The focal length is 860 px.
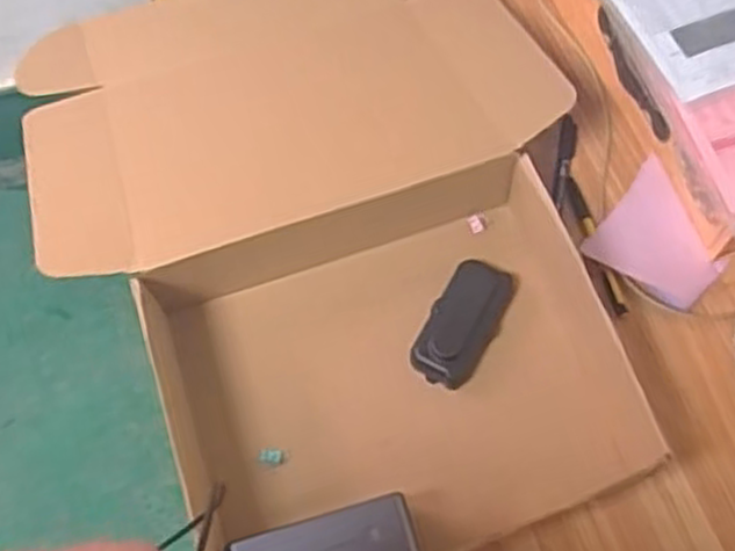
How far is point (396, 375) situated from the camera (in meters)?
0.70

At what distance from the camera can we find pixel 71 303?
144.5 cm

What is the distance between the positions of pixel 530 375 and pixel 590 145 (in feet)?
0.76

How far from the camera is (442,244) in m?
0.74

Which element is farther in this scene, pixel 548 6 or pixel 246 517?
pixel 548 6

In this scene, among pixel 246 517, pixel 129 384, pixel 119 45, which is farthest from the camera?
pixel 129 384

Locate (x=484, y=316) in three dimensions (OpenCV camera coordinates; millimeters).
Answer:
(96, 33, 703)

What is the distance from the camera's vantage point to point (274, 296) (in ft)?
2.40

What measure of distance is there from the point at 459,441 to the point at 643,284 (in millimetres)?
205

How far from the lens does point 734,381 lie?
27.05 inches

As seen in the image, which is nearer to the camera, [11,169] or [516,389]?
[516,389]

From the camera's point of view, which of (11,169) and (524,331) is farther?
(11,169)

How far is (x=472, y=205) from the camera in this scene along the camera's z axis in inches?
29.77

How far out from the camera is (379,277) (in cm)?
73.3

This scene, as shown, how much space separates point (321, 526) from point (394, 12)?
0.51 meters

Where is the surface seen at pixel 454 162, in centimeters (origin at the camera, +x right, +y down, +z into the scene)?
(7.1, -9.2, 70.1)

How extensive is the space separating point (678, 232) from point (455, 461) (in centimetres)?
28.0

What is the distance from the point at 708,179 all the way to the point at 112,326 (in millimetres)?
1058

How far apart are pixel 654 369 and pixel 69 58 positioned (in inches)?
23.51

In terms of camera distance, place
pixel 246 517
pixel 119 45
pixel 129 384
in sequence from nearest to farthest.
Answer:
pixel 246 517
pixel 119 45
pixel 129 384

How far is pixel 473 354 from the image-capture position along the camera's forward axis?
695 mm

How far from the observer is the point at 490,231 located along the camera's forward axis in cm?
74.9

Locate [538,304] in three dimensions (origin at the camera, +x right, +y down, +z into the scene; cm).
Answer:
(14.2, 2.4, 71.4)
